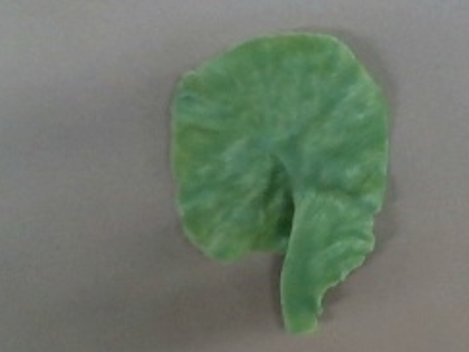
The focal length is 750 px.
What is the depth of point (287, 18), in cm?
34.4
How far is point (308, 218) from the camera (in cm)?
35.8
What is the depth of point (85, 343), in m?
0.38
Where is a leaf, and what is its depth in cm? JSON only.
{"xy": [279, 122], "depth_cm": 35.5}
